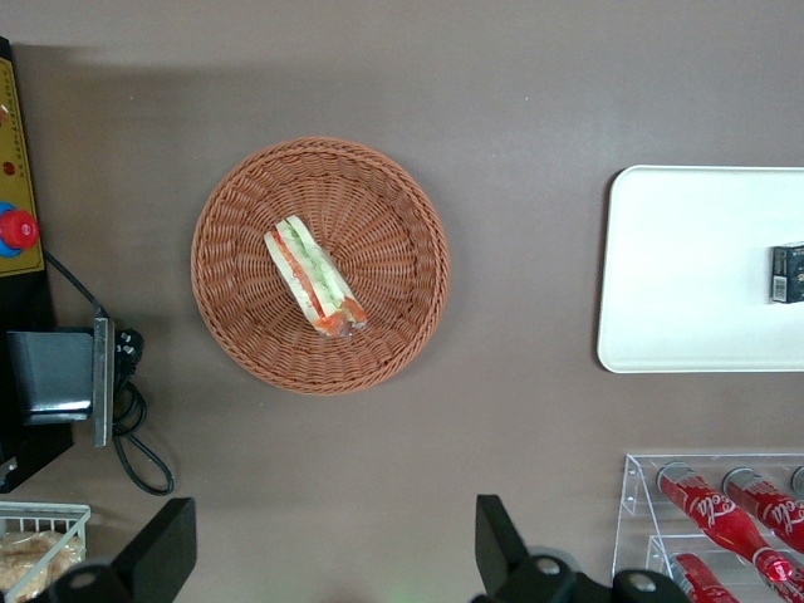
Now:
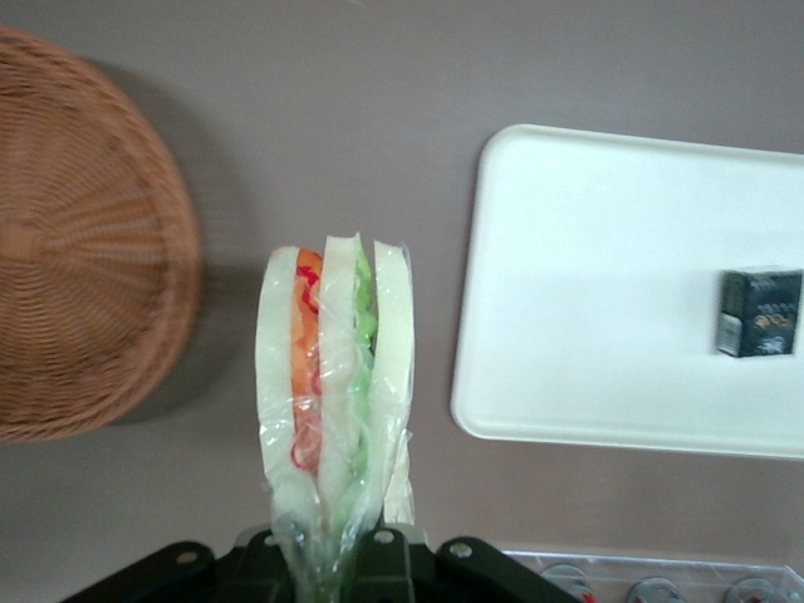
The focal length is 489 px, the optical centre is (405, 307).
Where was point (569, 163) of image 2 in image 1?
[665, 186]
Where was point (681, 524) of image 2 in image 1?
[756, 426]
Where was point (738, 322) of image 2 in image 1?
[785, 279]
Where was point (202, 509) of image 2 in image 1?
[428, 440]
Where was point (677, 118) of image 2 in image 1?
[733, 151]
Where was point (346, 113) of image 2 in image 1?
[522, 167]
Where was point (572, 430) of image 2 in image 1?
[676, 364]
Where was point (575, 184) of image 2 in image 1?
[670, 198]
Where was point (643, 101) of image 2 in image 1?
[710, 142]
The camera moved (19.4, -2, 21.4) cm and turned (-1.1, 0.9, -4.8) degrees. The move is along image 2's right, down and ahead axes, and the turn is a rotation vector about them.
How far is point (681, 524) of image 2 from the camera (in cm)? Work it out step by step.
Match in image 1: (756, 426)
Lens distortion: small
Without the rotation = (756, 426) rotated by (1.1, -0.9, 4.8) degrees = (732, 443)
Shift in y = 443 - 524 = -81 px
Pixels from centre = 443 - 307 = 136 px
Depth = (focal length × move down - pixels from centre × move ahead) / shift = (489 × (-2) - 136 × 21.4) / (-81) = (-978 - 2910.4) / (-81) = -3888.4 / (-81) = 48.0 cm
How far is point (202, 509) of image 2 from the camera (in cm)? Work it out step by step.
Match in image 1: (428, 440)
Lens distortion: small
Without the rotation = (428, 440) rotated by (1.1, -0.9, 4.8) degrees = (409, 431)
Shift in x = 409 - 202 = 207 px
Pixels from centre = 409 - 405 = 4 px
Depth = (focal length × move right - pixels from centre × move ahead) / shift = (489 × 19.4 - 4 × 21.4) / 207 = (9486.6 - 85.6) / 207 = 9401 / 207 = 45.4 cm
